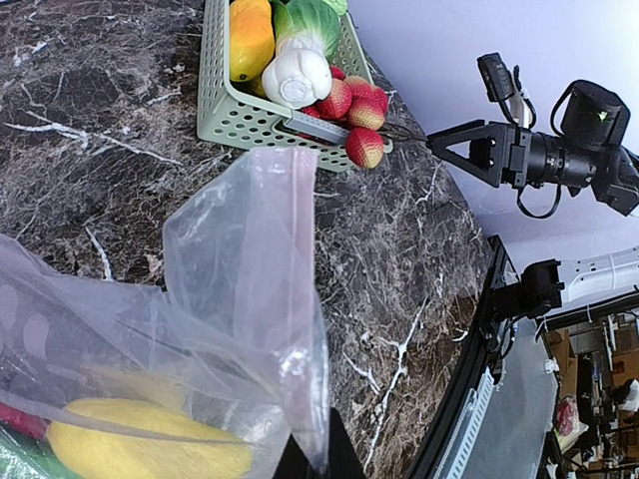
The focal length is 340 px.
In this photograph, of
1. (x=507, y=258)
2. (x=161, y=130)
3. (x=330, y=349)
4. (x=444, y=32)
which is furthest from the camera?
(x=507, y=258)

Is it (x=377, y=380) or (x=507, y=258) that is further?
(x=507, y=258)

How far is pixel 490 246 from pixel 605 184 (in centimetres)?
41.5

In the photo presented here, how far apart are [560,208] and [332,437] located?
0.789 meters

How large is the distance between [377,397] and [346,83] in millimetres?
334

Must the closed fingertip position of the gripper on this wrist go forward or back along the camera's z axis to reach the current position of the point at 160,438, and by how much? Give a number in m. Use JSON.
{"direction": "forward", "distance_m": 0.064}

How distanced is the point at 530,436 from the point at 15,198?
37.64 inches

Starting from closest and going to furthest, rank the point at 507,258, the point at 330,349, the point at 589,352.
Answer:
the point at 330,349
the point at 507,258
the point at 589,352

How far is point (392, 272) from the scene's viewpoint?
43.3cm

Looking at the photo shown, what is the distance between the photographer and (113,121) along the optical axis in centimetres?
26.2

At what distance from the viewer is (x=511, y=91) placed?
0.299 m

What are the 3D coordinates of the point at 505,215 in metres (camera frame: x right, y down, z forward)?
(0.455, -0.060, 0.712)

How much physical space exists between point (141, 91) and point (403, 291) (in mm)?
388

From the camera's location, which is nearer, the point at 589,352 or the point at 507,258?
the point at 507,258

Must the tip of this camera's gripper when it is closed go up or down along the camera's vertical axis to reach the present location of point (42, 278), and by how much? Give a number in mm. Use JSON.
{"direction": "up", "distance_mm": 27}

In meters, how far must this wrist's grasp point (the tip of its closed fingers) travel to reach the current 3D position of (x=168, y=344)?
0.164

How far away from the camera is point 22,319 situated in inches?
6.87

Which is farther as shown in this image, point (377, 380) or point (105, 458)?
point (377, 380)

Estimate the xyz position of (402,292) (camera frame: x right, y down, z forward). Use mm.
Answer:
(119, 68, 432)

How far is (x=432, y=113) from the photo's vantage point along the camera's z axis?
2.234 ft

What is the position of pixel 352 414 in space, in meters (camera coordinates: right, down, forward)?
(0.043, 0.179, 0.320)

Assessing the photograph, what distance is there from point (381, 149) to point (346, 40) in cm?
24.3

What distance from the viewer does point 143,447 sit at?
149mm

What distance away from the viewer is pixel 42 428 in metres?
0.142

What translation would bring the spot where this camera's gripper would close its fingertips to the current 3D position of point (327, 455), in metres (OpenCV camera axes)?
(0.001, -0.005, -0.025)

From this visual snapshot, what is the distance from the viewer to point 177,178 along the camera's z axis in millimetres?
288

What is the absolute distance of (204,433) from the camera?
17.2 centimetres
